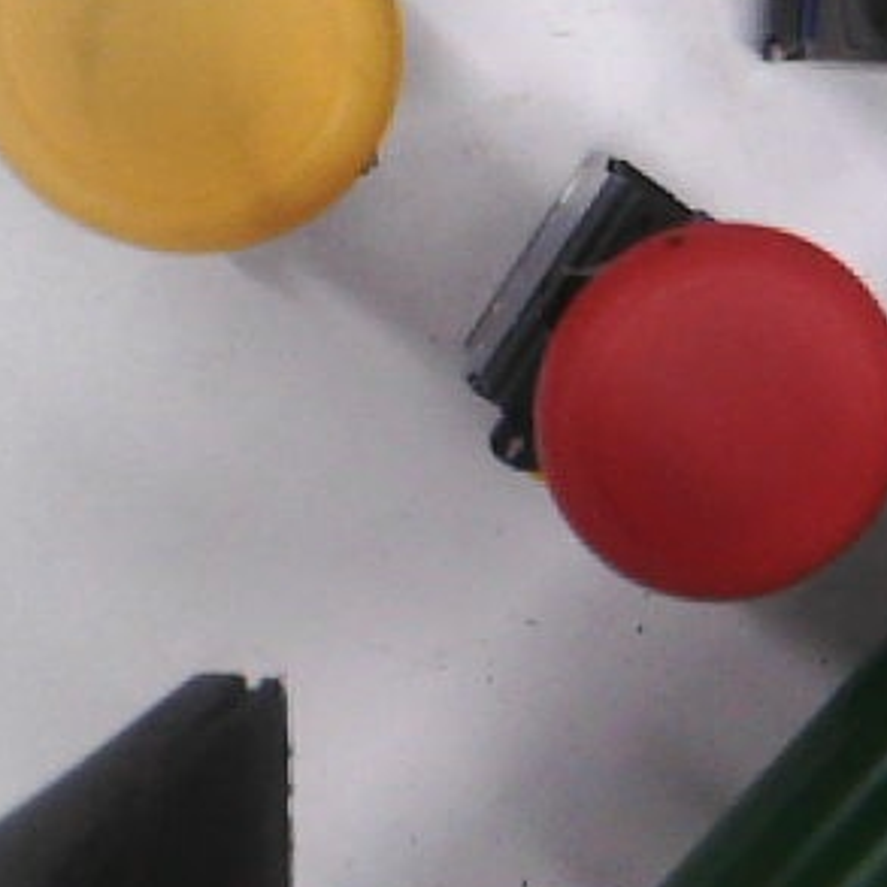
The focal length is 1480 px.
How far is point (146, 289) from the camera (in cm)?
20.5
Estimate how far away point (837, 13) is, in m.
0.185
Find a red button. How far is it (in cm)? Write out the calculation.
Pixel: (722, 385)
Opposite edges: (589, 544), (855, 278)
Size in pixels = √((855 − 589)² + (544 − 278)²) = 376 px
True size ≈ 3.8 cm
Depth = focal length × true size ÷ size in pixels = 1480 × 3.8 ÷ 376 = 15.0 cm
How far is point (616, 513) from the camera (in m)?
0.147
